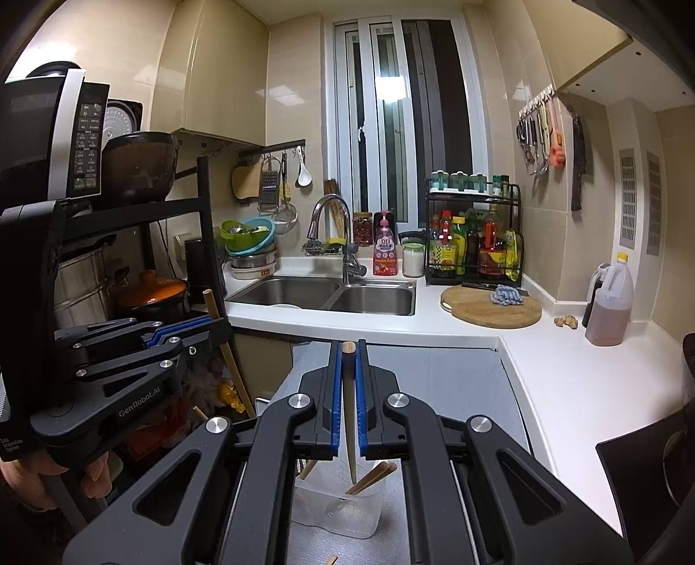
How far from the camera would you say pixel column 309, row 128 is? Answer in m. About 1.12 m.
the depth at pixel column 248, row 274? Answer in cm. Roughly 117 cm.
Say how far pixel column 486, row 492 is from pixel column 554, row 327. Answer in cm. roughly 80 cm
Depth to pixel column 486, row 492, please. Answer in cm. The camera is 4 cm from pixel column 486, row 492.
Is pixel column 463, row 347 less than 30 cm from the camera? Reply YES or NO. NO
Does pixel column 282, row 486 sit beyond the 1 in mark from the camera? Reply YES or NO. YES
